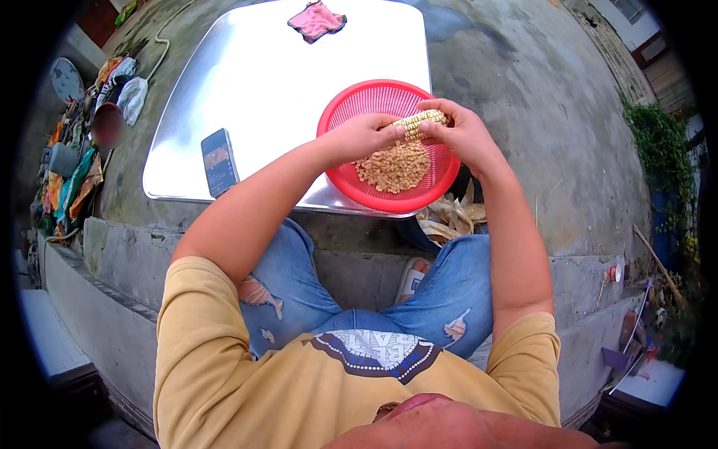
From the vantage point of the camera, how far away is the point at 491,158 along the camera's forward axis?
269 mm

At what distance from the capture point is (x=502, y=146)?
104.3 cm

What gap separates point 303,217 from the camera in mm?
952

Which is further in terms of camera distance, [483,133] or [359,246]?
[359,246]

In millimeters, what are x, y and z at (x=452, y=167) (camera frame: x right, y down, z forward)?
(159, -92, 379)

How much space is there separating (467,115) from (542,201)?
3.737 feet

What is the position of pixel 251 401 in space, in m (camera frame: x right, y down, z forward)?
(-0.090, 0.147, 0.126)

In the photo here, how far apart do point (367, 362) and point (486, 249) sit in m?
0.274

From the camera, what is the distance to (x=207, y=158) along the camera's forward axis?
42.6 cm

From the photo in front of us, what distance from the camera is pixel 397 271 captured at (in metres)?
0.754

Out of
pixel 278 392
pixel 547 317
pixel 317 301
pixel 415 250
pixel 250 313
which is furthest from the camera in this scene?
pixel 415 250

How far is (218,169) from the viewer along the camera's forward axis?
1.394 ft

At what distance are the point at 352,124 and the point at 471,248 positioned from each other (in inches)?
11.65

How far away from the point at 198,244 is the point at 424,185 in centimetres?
40.2

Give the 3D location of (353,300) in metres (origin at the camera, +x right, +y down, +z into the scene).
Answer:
(-0.032, 0.271, 0.741)

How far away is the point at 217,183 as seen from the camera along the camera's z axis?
42.2 cm

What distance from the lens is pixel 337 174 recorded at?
1.213 ft

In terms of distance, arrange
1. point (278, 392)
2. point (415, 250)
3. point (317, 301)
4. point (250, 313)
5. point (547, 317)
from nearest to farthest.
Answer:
point (278, 392) → point (547, 317) → point (250, 313) → point (317, 301) → point (415, 250)

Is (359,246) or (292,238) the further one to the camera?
(359,246)

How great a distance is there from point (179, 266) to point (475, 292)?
1.409ft

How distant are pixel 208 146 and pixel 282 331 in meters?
0.433

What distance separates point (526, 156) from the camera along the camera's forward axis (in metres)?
1.039

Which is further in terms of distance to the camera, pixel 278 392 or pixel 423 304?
pixel 423 304
